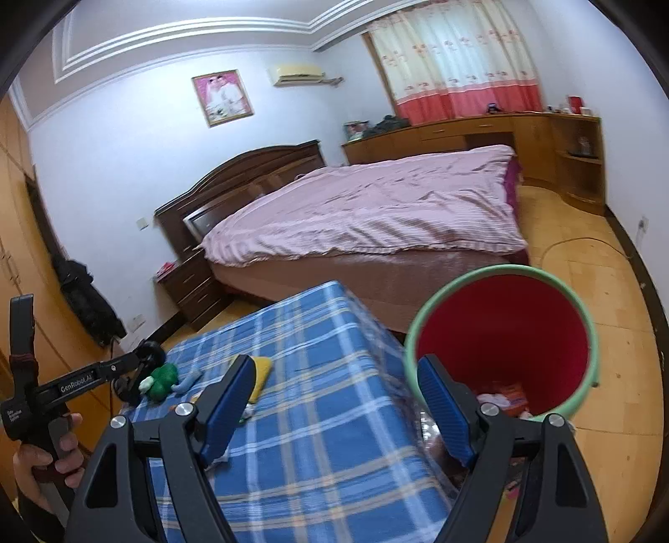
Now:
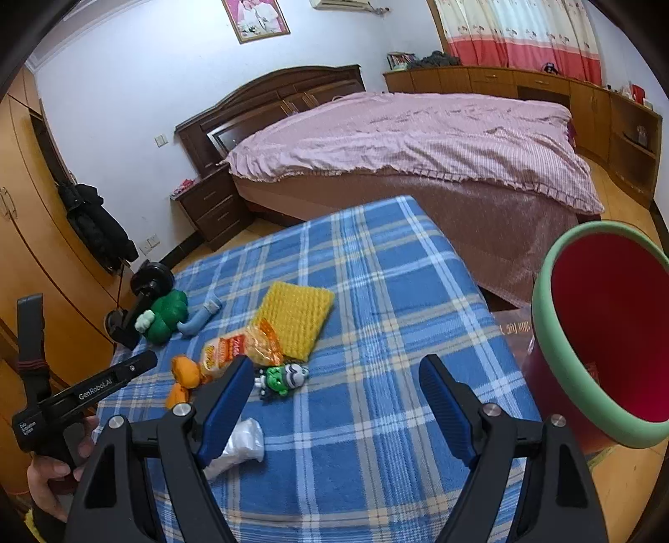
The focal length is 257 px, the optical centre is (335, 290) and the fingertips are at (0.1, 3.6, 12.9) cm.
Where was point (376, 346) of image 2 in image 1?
[295, 390]
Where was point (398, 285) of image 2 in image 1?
[314, 350]
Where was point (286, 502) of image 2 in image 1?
[240, 486]
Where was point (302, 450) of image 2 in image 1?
[250, 453]
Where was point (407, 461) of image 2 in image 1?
[309, 454]
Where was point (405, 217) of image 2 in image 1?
[326, 301]
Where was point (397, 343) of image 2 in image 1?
[308, 386]
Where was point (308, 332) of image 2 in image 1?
[256, 385]
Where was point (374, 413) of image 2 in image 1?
[292, 428]
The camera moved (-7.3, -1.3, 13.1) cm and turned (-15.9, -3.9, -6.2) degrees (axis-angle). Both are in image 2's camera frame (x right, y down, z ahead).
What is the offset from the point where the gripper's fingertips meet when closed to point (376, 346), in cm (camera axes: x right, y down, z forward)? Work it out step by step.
Same point in image 1: (295, 390)
Lens distortion: too large to triangulate
Depth by eye ≈ 21.1 cm
Right of the camera = (x - centre x) × depth / focal length = (376 - 335) × 21.1 / 257 = 3.4 cm
Down from the camera = (y - centre y) × depth / focal length = (346 - 290) × 21.1 / 257 = 4.6 cm
Offset = (right, down, depth) - fingertips = (3.4, 4.6, 21.1) - (0.1, 3.6, 12.9) = (3.3, 1.0, 8.2) cm
Would the fingertips close on that exact spot? no
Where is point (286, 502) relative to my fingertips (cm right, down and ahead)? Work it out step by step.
Same point in image 1: (240, 486)
Lens distortion: too large to triangulate
Depth by eye ≈ 13.6 cm
Right of the camera ≈ -3.6 cm
Down from the camera ≈ 15.3 cm
Offset = (right, down, depth) - fingertips = (-3.6, 15.3, 13.6) - (0.1, 3.6, 12.9) = (-3.7, 11.7, 0.7) cm
Would the fingertips close on that exact spot? no
